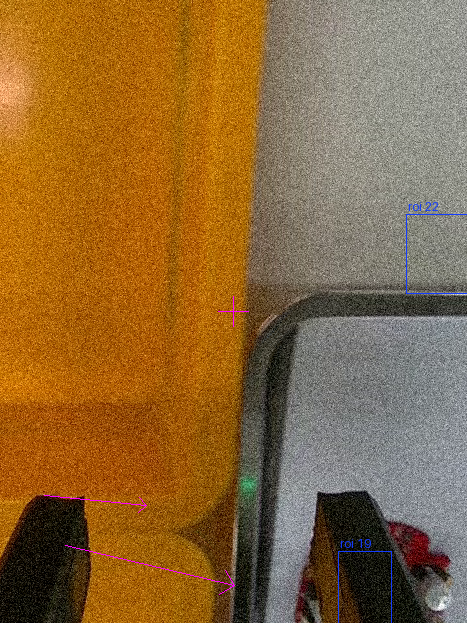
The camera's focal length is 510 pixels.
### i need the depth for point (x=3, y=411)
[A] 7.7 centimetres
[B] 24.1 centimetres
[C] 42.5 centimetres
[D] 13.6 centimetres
[B]

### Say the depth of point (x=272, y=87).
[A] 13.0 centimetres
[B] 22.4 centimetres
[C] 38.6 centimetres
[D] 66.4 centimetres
[B]

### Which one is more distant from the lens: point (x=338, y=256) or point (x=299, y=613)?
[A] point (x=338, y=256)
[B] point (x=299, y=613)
[B]

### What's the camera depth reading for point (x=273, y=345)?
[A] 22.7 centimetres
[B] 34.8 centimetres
[A]

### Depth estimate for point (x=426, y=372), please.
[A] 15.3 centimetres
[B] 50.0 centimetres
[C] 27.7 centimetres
[C]

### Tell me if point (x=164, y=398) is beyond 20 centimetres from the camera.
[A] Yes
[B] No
[A]

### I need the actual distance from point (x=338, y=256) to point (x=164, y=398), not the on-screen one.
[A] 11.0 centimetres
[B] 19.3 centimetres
[A]

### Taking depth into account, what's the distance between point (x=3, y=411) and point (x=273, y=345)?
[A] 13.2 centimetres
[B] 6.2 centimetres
[A]

